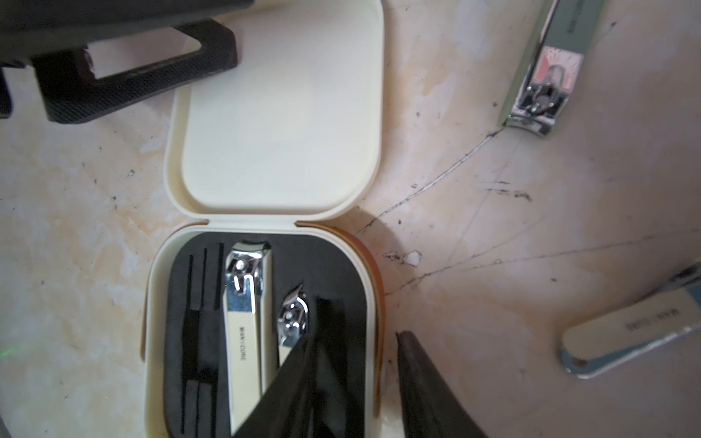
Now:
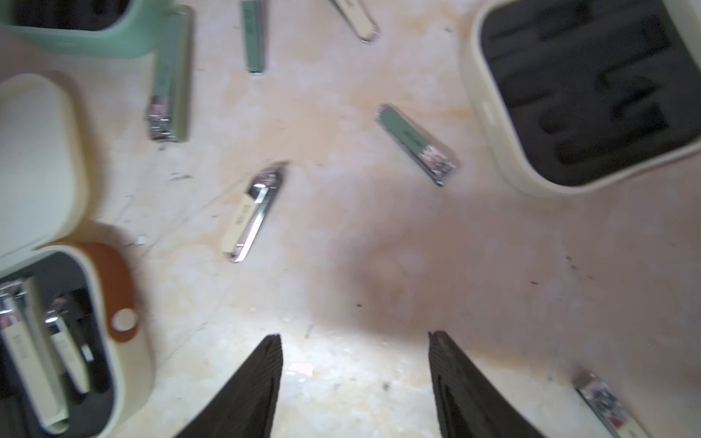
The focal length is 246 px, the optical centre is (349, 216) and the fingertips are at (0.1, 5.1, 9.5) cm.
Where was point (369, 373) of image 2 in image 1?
out of view
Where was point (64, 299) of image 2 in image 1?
[305, 305]
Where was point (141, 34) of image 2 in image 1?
out of view
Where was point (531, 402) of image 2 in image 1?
out of view
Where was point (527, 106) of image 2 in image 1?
out of view
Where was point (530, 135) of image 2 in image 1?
out of view
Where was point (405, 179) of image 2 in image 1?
out of view
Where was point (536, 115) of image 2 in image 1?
out of view
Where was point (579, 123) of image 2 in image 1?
out of view
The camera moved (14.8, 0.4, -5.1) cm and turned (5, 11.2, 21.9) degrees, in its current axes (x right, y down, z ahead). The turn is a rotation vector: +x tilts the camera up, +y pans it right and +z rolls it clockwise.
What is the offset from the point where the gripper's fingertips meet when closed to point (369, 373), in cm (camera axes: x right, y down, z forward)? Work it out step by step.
Same point in image 1: out of view, so can't triangulate
Estimated depth ~ 14.0 cm
Right of the camera ~ 1.1 cm
Down from the camera ~ 8.3 cm
Offset = (right, down, depth) - fingertips = (1.1, 8.3, 14.0) - (0.1, 5.1, 9.5) = (1.0, 3.2, 4.5) cm
Between the fingers? no
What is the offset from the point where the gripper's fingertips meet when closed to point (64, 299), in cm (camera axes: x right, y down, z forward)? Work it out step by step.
Same point in image 1: (305, 305)
Lens distortion: small
With the camera's turn undone = (305, 305) rotated by (-5, -11.2, -21.9) degrees = (296, 355)
Shift in x = 296 - 64 = 232 px
Pixels from centre = 296 - 349 = -53 px
Depth = (focal length * move right - pixels from centre * move ahead) / shift = (246 * 14.8 - (-53) * (-5.1)) / 232 = (3640.8 - 270.3) / 232 = 3370.5 / 232 = 14.5 cm
Right of the camera ~ -16.8 cm
Down from the camera ~ 4.6 cm
Offset = (right, down, depth) - fingertips = (-16.8, 4.6, 14.5) - (0.1, 5.1, 9.5) = (-16.9, -0.5, 5.0) cm
Between the fingers? no
